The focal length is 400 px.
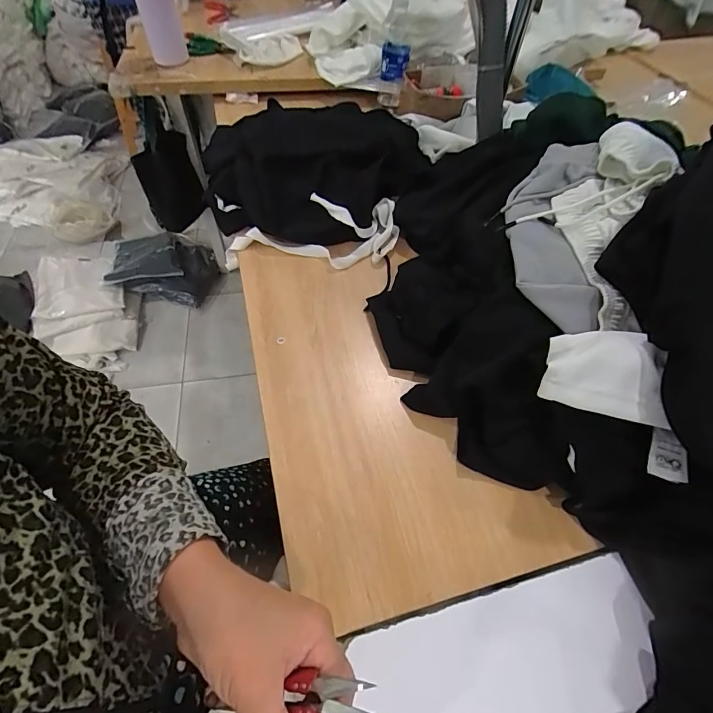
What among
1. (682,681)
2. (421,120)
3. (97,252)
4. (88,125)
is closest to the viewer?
(682,681)

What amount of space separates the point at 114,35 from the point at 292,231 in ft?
3.840

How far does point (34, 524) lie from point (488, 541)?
37.6 cm

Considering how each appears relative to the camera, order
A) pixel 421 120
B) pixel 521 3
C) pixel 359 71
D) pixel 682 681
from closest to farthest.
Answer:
pixel 682 681 < pixel 521 3 < pixel 421 120 < pixel 359 71

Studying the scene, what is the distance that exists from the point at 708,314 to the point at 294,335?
1.449 ft

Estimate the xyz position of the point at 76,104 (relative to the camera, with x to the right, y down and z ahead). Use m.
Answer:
(-1.508, -1.356, 2.142)

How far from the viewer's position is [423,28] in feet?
2.905

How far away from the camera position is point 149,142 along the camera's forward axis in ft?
3.577

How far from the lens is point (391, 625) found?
0.355 m

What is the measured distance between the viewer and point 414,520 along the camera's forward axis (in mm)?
415

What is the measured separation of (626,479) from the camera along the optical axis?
38.9 cm

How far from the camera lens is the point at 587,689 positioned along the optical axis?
1.083ft

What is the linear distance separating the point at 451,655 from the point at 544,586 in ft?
0.351

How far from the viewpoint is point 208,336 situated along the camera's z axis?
1438mm

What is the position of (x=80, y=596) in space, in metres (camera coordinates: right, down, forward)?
(-0.160, 0.139, 0.231)

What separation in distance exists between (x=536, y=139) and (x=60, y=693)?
75.7cm

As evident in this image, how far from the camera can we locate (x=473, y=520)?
0.417 metres

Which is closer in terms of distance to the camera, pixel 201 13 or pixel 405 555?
pixel 405 555

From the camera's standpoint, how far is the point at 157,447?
0.316 meters

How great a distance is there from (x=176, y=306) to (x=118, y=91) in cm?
75.6

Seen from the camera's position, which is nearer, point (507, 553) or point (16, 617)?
point (16, 617)

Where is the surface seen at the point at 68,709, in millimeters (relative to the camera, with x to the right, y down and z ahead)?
(-136, 166, 187)

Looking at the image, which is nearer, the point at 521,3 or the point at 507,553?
the point at 507,553
